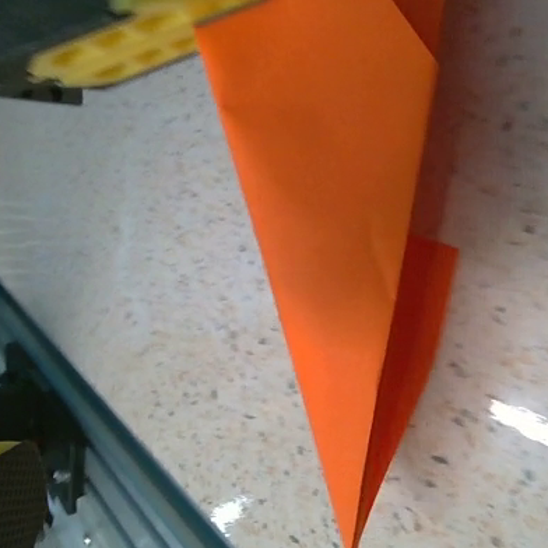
Input: How much more must the gripper move forward for its fingers to be level with the orange paper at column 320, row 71? A rough figure will do.
Output: ~6 centimeters.
Input: How far vertically does the orange paper sit from the gripper's forward line, in the gripper's own frame? A rough figure will do.
Output: 6 centimeters up.
